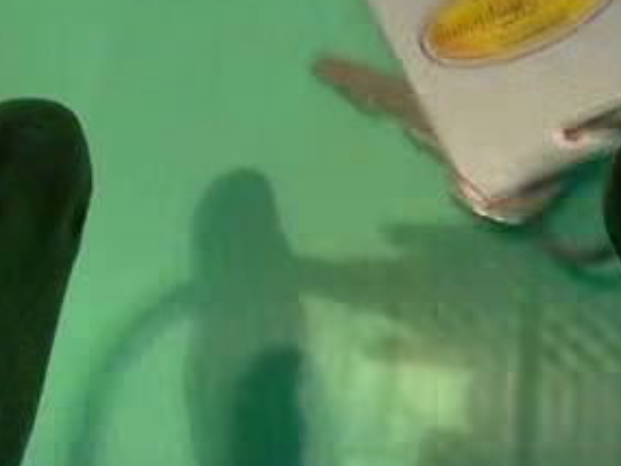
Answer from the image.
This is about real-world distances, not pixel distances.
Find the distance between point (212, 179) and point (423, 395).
~5.7 cm
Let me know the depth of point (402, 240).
~14.5 cm
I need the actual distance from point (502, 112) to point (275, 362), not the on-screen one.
~5.5 cm
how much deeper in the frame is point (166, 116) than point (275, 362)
~2.9 cm
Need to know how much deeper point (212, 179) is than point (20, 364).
~8.2 cm
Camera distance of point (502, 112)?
~14.4 cm
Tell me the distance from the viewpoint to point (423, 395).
~13.4 cm
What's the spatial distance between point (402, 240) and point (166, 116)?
~5.8 cm
